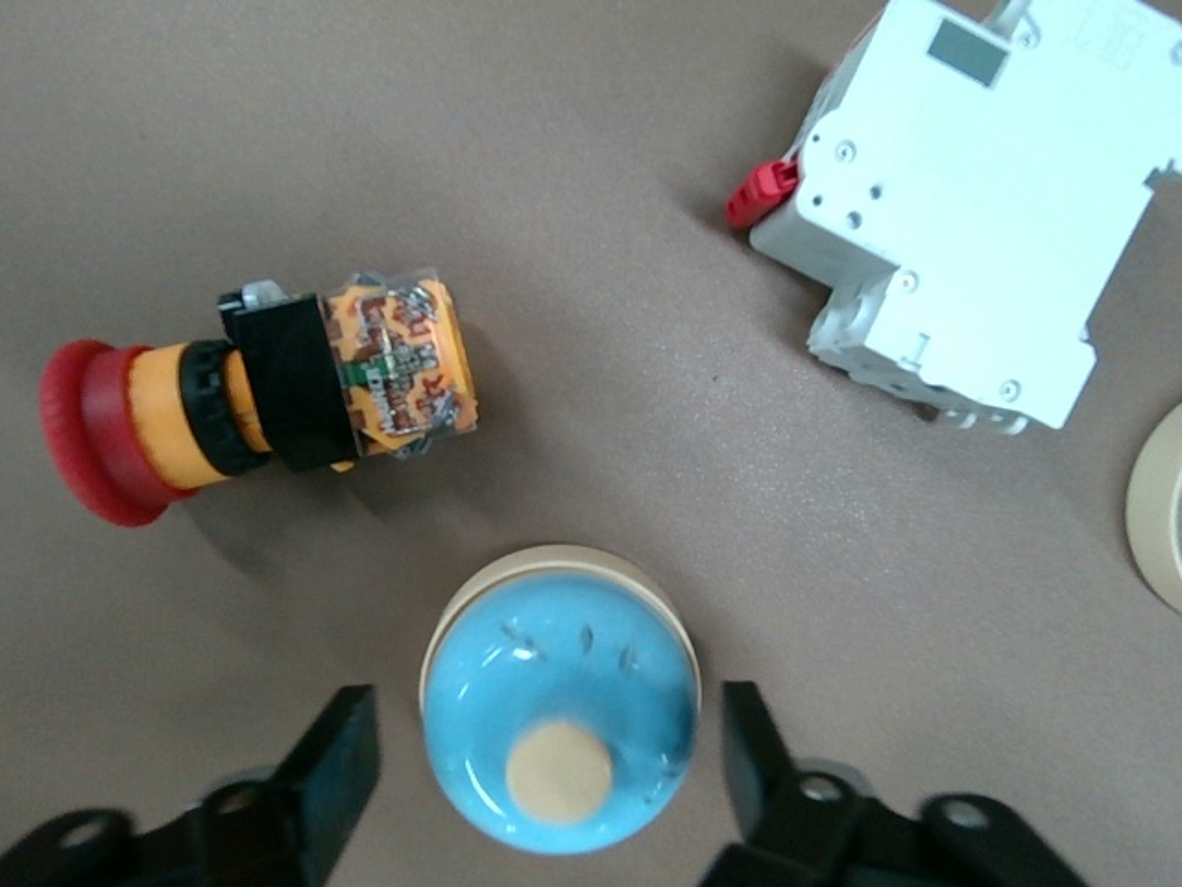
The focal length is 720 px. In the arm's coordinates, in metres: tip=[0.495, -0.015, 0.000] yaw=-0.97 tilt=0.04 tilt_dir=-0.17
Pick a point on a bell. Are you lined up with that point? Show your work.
Bell: at (558, 723)
Going straight down, the gripper lands at: (548, 706)
Error right in the image ≈ 0.003 m
Error up in the image ≈ 0.012 m (measured in the arm's xy plane; from this camera angle, the point appears below the landing spot)
Image right, in the arm's axes = (cos(yaw), sin(yaw)) = (cos(-0.97), sin(-0.97)) = (0.565, -0.825)
Image up, in the arm's axes = (-sin(yaw), cos(yaw)) = (0.825, 0.565)
Move = error right · image right + error up · image up = 0.003 · (0.565, -0.825) + 0.012 · (0.825, 0.565) = (0.012, 0.004) m
Goal = tip + move = (0.495, -0.015) + (0.012, 0.004) = (0.507, -0.011) m
Distance to move = √(0.012² + 0.004²) = 0.013 m
Lined up (within 0.02 m)? 0.013 < 0.02, so yes
